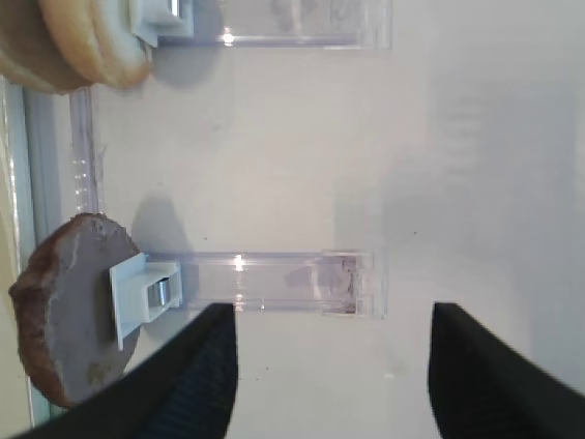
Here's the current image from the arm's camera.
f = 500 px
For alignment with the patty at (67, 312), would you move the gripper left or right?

Left.

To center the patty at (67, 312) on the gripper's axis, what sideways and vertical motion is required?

Left by 4 in, down by 2 in.

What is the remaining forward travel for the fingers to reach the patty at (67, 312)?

Around 3 in.

